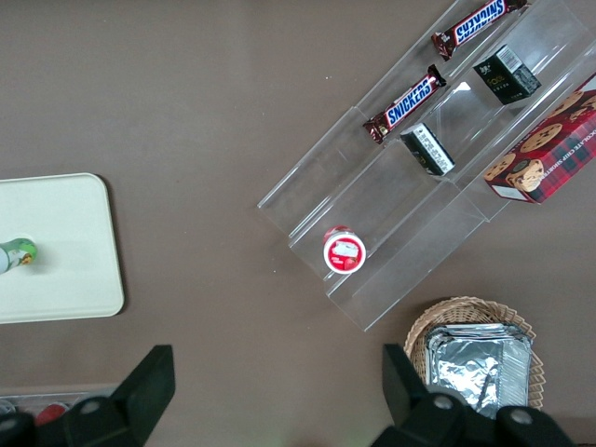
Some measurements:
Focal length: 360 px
Can you measure the surface at (542, 138) to the surface at (59, 251)?
A) 0.784 meters
B) 0.410 meters
A) 0.784 meters
Can you measure the surface at (304, 222) to the surface at (459, 328)?
A) 0.573 meters
B) 0.095 meters
C) 0.173 meters
D) 0.315 meters
D) 0.315 meters
Can you measure the surface at (21, 192) to the surface at (250, 381)?
A) 0.547 meters
B) 0.950 meters
C) 1.650 meters
A) 0.547 meters
I want to know how far the surface at (59, 251) is from the camera.
A) 0.953 meters
B) 0.658 meters
B) 0.658 meters
